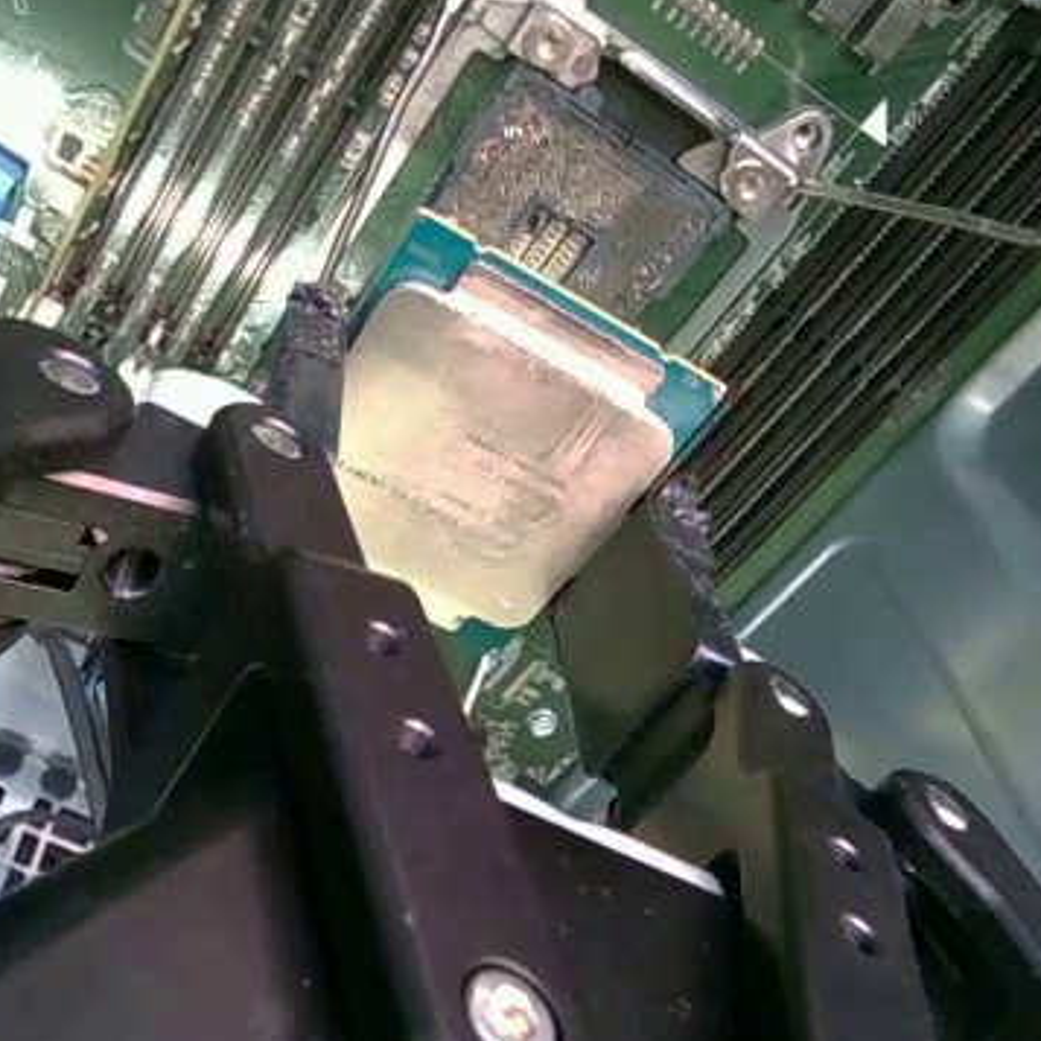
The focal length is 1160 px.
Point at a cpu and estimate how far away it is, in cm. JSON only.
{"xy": [520, 415], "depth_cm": 14.2}
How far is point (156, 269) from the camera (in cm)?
23.0
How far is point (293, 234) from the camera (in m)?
0.227
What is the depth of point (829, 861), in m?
0.091
